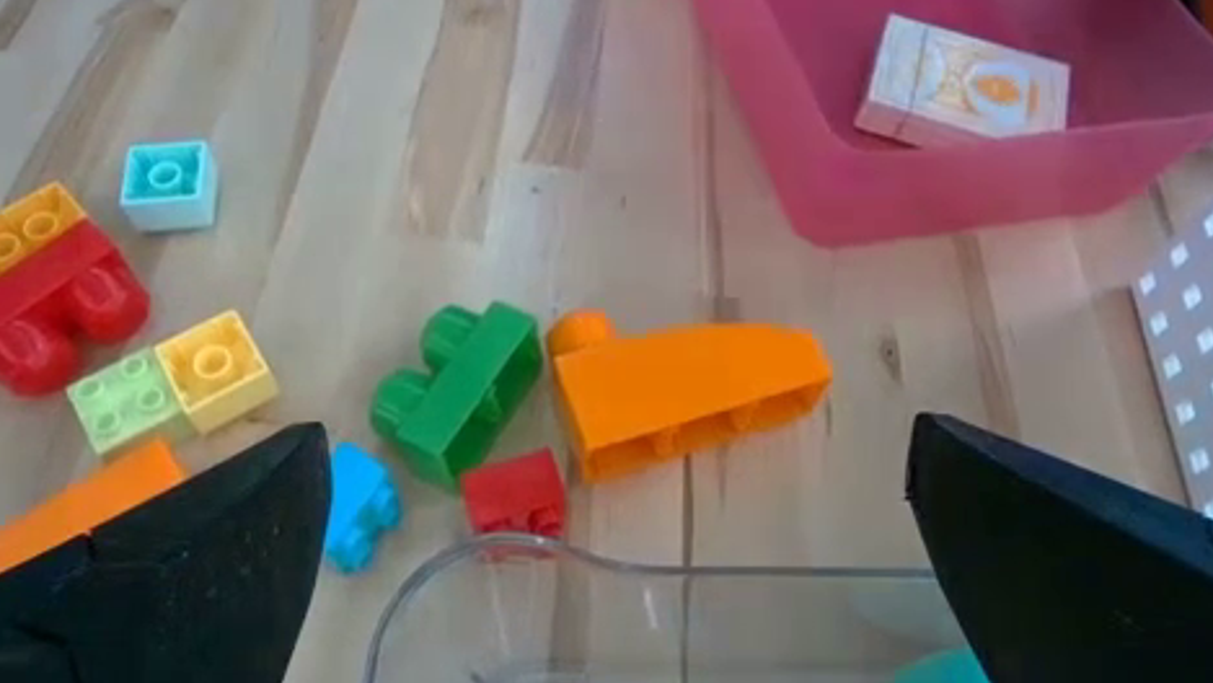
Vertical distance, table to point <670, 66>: 0 millimeters
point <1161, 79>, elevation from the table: 45 millimeters
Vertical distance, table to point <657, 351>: 29 millimeters
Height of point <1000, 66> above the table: 24 millimeters
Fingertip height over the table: 189 millimeters
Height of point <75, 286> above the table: 25 millimeters
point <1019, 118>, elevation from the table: 22 millimeters
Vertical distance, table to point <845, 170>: 50 millimeters
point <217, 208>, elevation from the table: 0 millimeters
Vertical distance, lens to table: 291 millimeters
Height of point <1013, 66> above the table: 24 millimeters
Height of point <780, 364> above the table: 29 millimeters
